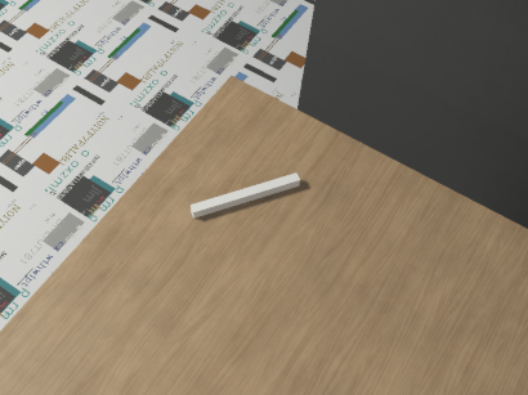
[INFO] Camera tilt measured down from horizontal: 57 deg
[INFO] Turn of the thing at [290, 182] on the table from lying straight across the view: 22 deg
